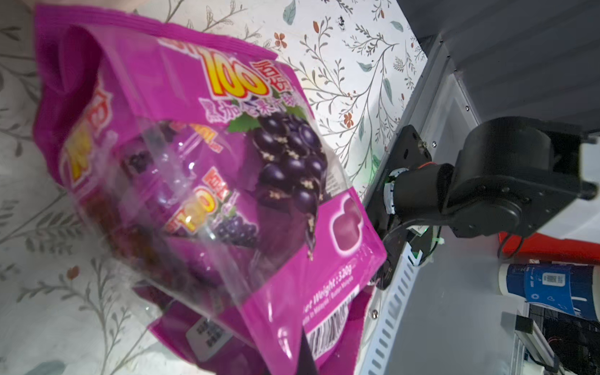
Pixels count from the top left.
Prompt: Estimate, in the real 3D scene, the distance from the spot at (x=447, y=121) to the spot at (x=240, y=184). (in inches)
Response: 17.5 inches

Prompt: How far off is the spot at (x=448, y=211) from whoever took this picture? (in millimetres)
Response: 231 millimetres

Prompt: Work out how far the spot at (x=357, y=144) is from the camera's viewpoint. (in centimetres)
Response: 28.6 centimetres

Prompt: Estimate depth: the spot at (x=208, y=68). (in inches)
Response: 3.8 inches

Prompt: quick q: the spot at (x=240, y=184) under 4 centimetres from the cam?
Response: no

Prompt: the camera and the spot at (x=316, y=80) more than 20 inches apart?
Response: no

